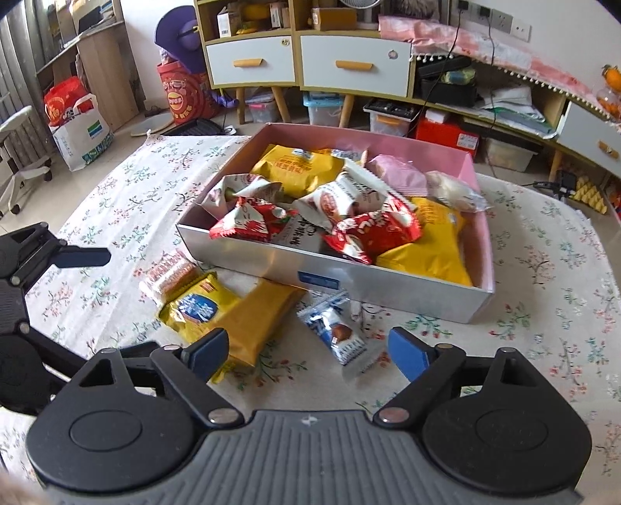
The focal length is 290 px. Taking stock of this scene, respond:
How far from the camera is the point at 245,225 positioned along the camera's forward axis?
0.201 meters

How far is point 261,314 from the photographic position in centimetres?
19.1

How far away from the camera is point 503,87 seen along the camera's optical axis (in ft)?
2.229

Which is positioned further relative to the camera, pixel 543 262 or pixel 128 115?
pixel 128 115

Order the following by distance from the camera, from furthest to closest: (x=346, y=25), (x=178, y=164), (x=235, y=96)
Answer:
1. (x=235, y=96)
2. (x=346, y=25)
3. (x=178, y=164)

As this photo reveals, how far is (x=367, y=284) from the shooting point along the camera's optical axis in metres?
0.201

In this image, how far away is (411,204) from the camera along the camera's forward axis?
0.227 meters

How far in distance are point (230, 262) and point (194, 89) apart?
124.6 centimetres

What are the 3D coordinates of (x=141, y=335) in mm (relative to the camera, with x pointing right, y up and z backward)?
(-144, -62, -216)

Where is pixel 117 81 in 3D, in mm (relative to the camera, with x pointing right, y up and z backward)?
(-1195, 1149, -1244)

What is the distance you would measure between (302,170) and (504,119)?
85.2cm

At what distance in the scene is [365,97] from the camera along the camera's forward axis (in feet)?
3.043

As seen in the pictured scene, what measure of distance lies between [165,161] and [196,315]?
0.309 m

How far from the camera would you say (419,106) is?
84.3 cm

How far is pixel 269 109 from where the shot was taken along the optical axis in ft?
3.449

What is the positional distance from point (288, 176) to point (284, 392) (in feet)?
0.639

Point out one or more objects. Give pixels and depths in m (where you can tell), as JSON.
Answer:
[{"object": "floral cloth", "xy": [128, 202], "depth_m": 0.338}, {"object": "office chair", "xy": [29, 173]}, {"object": "small blue-and-white packet", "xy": [338, 334], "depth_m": 0.187}, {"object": "mustard pack", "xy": [260, 318], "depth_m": 0.188}, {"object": "floor", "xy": [122, 146], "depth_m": 1.208}, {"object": "blue label", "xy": [198, 307], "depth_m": 0.203}]

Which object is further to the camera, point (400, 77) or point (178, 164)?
point (400, 77)
